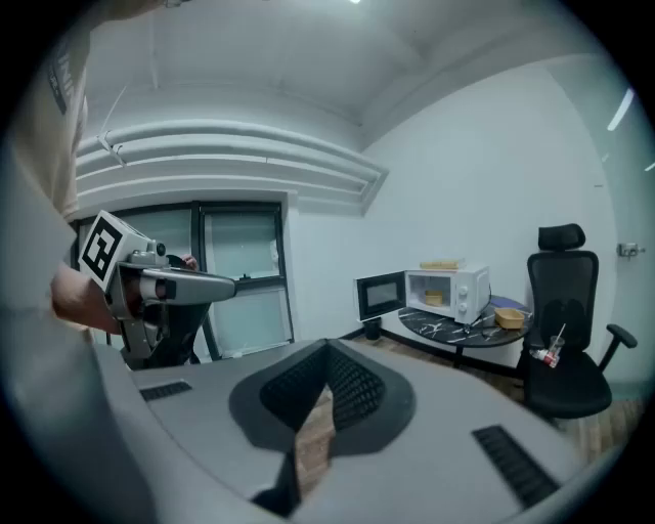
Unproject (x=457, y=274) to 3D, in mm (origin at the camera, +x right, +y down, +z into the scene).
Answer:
(576, 58, 575)

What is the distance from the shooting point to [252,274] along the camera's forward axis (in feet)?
5.116

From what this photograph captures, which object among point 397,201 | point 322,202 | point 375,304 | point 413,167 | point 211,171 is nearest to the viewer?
point 375,304

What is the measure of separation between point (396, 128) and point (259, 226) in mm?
1930

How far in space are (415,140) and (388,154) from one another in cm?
36.1

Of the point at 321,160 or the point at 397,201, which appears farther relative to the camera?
the point at 397,201

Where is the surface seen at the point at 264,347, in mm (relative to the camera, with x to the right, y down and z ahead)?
(-755, 994, 1578)

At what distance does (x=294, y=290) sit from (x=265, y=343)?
2.523 feet

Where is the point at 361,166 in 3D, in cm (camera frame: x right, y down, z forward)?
(37.2, -111.0, 160.4)

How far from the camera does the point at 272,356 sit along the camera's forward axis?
0.079m

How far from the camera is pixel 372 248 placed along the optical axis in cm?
191.8

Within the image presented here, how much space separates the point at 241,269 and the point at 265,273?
268 mm

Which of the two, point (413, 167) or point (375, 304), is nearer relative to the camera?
point (375, 304)

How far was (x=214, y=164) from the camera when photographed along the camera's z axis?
107.7 centimetres

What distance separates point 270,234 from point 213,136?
110.8 cm

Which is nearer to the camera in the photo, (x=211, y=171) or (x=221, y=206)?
(x=211, y=171)

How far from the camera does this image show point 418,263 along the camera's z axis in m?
1.389

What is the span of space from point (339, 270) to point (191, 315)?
5.450ft

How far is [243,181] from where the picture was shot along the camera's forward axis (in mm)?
1267

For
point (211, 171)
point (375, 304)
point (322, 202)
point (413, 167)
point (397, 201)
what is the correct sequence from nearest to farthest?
point (375, 304) → point (211, 171) → point (413, 167) → point (397, 201) → point (322, 202)

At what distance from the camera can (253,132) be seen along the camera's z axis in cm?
87.0

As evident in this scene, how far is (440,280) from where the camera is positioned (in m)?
0.918

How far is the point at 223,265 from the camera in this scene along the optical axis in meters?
1.412
